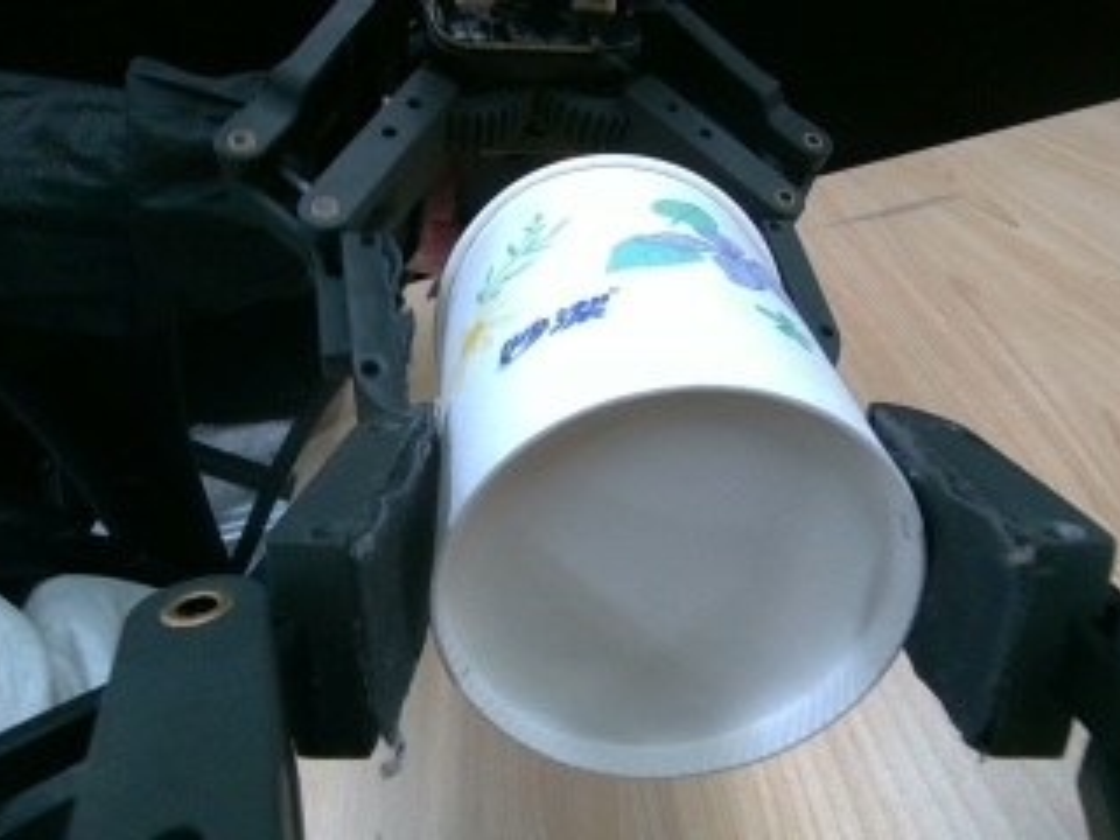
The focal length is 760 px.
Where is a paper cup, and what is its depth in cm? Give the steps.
Location: (677, 579)
Endpoints: (445, 461), (893, 472)
Span in pixels = sqrt((893 - 445)^2 + (472 - 461)^2) = 448 px
Real span ≈ 4.6 cm
Distance from the camera = focal length * real span / span in pixels = 760 * 4.6 / 448 = 7.8 cm
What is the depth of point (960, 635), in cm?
7.8
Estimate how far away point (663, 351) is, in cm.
7.5
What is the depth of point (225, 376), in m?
1.431
